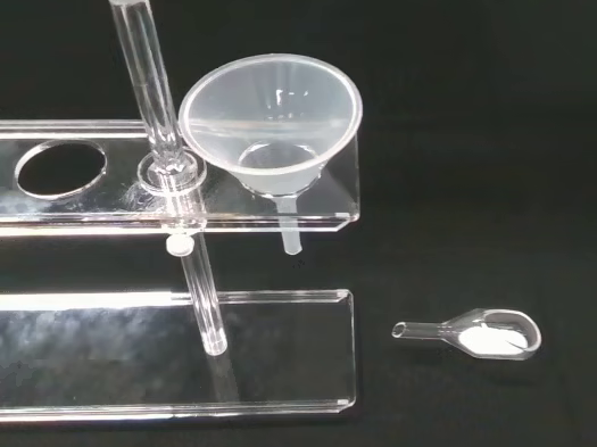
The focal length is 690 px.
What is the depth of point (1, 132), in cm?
39.2
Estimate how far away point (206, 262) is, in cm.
42.6
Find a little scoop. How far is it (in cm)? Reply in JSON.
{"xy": [506, 334], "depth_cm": 50.9}
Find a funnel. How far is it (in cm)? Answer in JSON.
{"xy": [268, 116], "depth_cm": 39.2}
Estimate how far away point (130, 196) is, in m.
0.36
